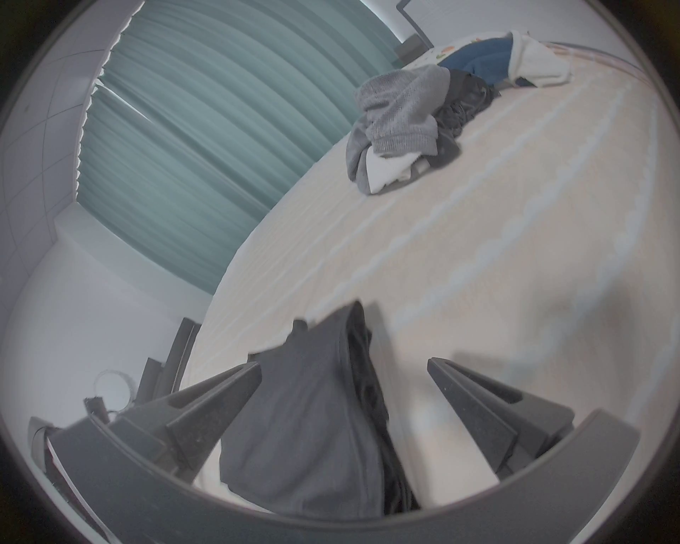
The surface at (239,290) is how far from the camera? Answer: 24.0 in
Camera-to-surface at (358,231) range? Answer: 10.2 in
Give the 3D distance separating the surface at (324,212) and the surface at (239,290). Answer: 17.2 in
